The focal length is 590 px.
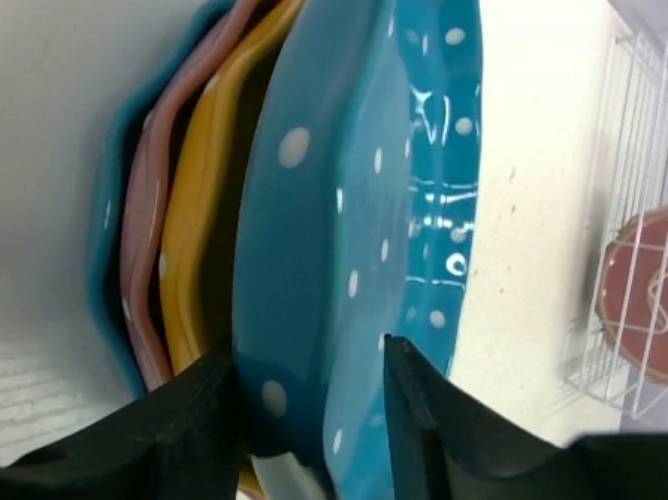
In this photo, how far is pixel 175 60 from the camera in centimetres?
19.7

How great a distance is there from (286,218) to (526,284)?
411mm

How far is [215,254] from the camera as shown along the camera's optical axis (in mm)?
139

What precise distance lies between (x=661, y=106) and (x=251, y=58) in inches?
29.83

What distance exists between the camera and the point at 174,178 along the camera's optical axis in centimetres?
15.0

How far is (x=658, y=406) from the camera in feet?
2.862

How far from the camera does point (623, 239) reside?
59.3 centimetres

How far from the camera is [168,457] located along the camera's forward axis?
7.5 cm

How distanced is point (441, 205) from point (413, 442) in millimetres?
181

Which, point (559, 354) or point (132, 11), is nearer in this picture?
point (132, 11)

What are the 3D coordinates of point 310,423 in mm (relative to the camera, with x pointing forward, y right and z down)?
(114, -5, 34)

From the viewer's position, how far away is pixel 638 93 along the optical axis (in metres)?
0.661

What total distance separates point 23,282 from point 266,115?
3.87 inches

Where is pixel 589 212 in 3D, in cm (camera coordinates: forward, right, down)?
(59.0, 25.9, -3.7)

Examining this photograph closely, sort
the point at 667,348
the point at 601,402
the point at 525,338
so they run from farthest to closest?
1. the point at 601,402
2. the point at 667,348
3. the point at 525,338

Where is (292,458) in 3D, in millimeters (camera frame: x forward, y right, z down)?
(121, -9, 44)

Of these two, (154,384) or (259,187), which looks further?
(154,384)

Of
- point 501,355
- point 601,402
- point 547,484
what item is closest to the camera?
point 547,484

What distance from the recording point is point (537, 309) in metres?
0.516

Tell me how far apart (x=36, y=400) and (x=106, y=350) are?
0.087 feet

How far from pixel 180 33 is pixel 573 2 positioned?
38.6cm

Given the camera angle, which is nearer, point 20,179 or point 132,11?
point 20,179

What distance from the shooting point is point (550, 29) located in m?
0.448
